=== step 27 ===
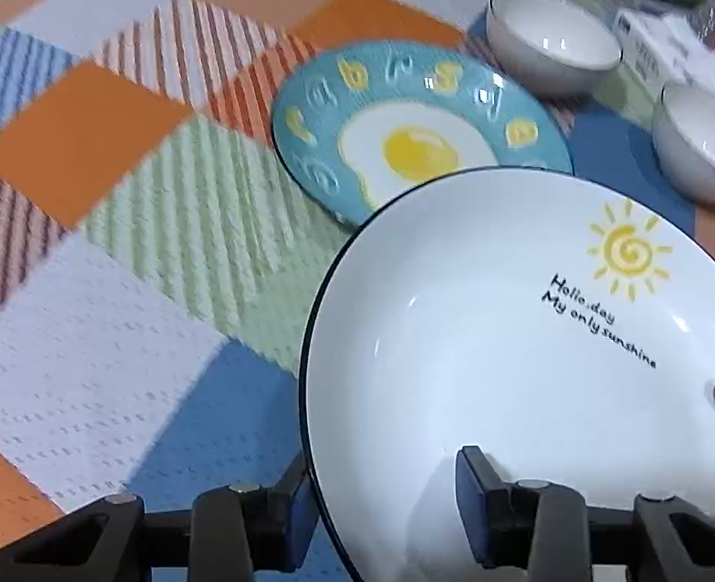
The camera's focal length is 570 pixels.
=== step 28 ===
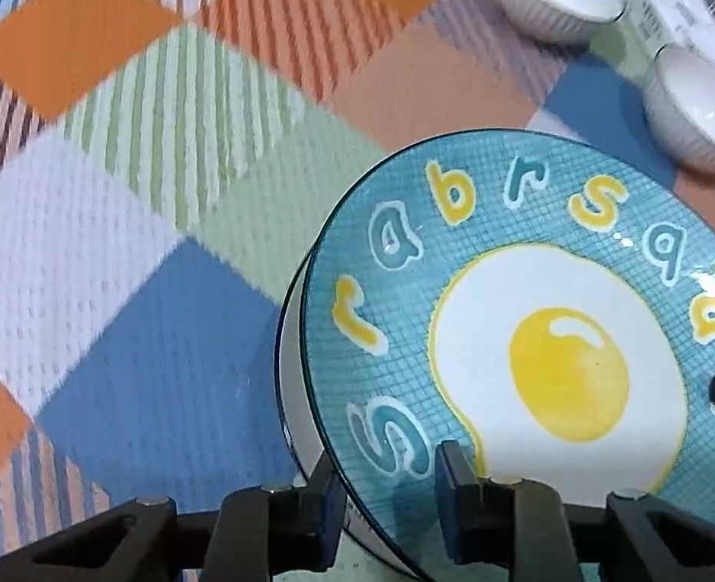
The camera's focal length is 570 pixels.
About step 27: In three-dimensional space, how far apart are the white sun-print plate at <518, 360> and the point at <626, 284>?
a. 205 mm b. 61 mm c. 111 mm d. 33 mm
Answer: b
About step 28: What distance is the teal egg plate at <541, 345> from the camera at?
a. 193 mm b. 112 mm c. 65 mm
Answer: a
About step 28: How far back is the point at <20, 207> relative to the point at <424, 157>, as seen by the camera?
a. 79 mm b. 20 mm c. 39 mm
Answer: a
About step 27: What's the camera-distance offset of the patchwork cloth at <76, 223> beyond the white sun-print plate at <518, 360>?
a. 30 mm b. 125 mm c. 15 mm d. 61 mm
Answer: b
